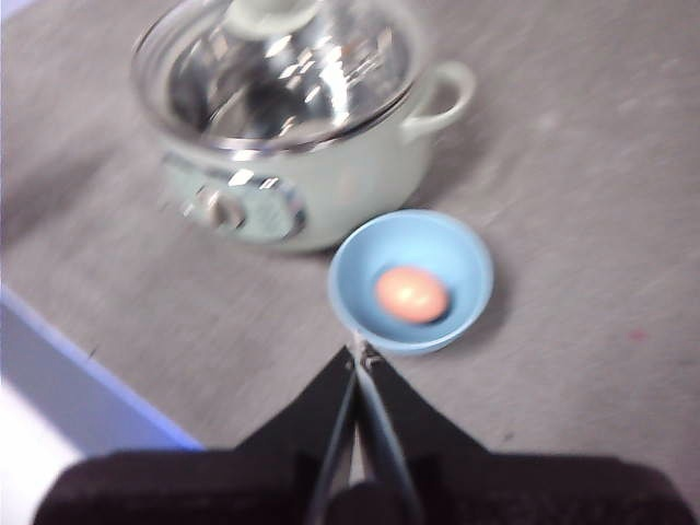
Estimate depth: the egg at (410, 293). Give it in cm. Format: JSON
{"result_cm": 39.1}
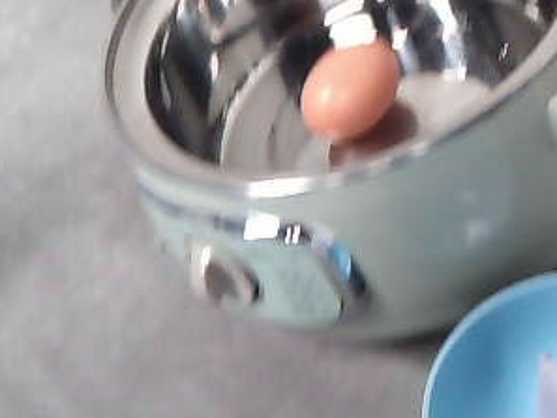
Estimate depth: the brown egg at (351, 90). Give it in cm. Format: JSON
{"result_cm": 42.2}
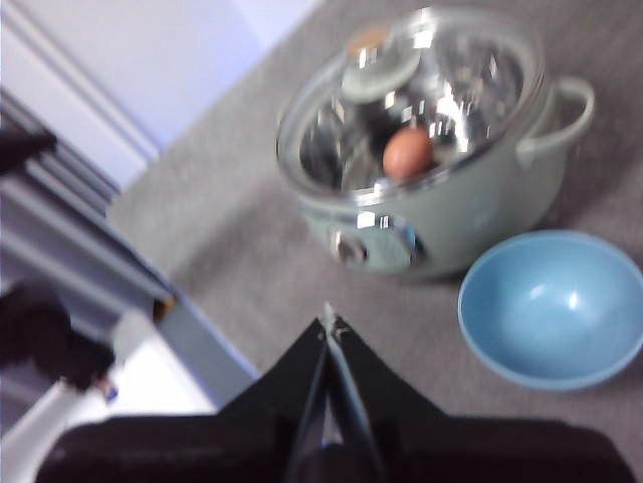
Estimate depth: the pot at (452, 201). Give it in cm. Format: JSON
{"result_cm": 33.1}
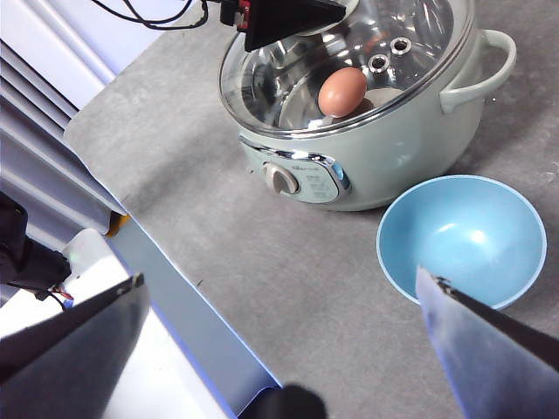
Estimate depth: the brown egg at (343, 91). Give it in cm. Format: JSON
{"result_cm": 40.0}
